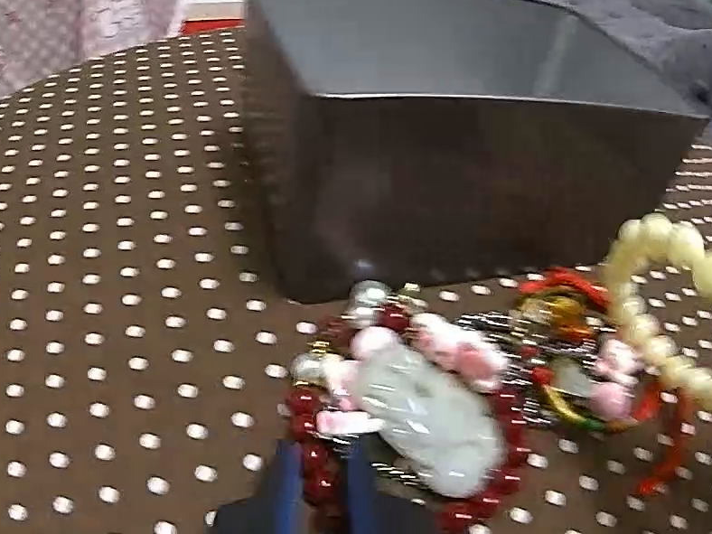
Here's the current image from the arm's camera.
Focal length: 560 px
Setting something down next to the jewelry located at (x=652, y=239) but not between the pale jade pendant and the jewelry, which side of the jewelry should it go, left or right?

right

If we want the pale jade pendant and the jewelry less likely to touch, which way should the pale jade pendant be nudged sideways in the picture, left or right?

left

